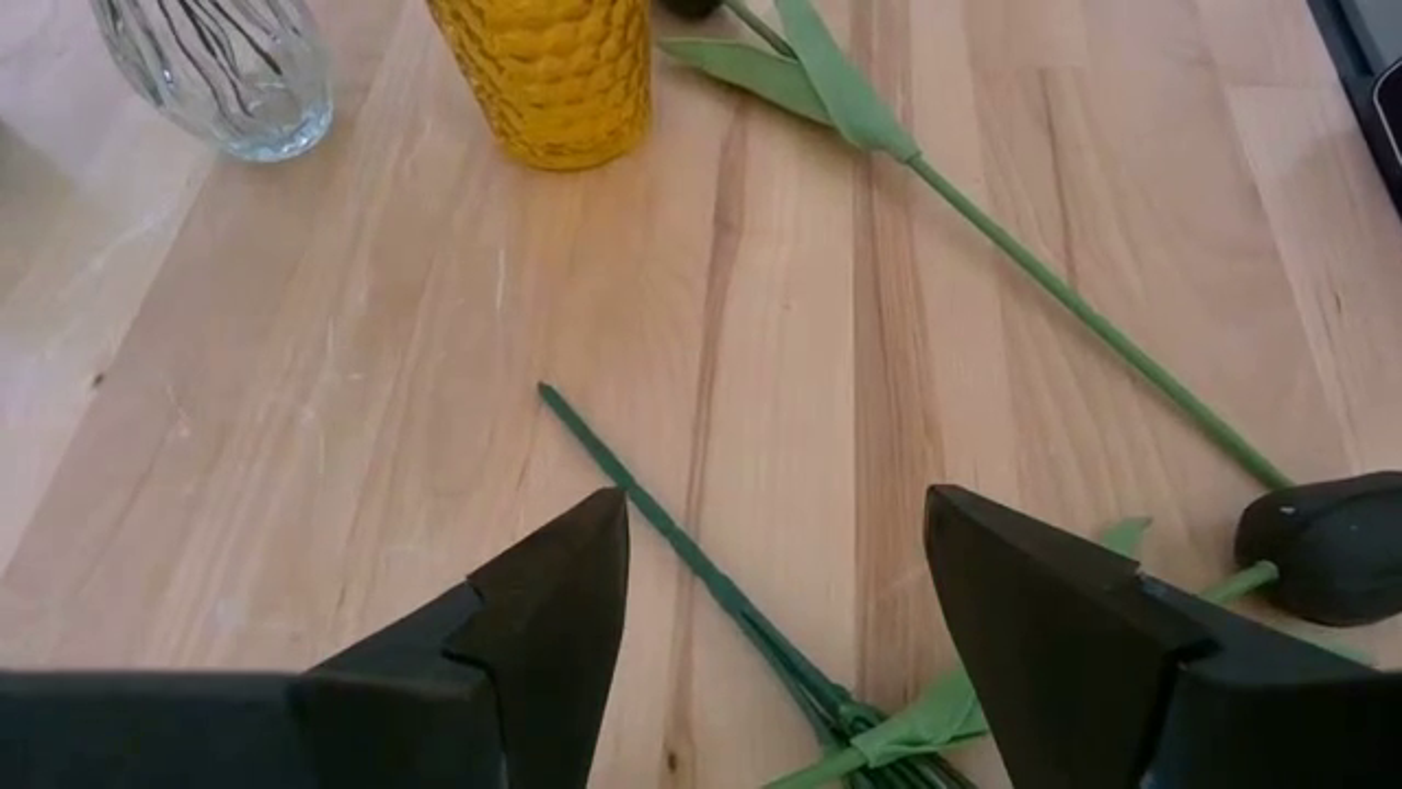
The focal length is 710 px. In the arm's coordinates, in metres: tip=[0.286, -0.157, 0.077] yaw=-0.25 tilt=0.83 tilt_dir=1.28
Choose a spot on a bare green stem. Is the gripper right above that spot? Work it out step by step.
Bare green stem: pixel (721, 586)
Where the gripper would land: (734, 624)
Offset right in the image: about -0.003 m
Offset up in the image: about 0.009 m
Image right, in the arm's axes = (cos(yaw), sin(yaw)) = (cos(-0.25), sin(-0.25)) = (0.969, -0.247)
Image up, in the arm's axes = (-sin(yaw), cos(yaw)) = (0.247, 0.969)
Move = offset right * image right + offset up * image up = -0.003 * (0.969, -0.247) + 0.009 * (0.247, 0.969) = (-0.001, 0.009) m
New position = tip + move = (0.286, -0.157) + (-0.001, 0.009) = (0.285, -0.148) m
Distance to move = sqrt((-0.001)^2 + 0.009^2) = 0.009 m
Lined up (within 0.02 m)? 0.009 < 0.02, so yes
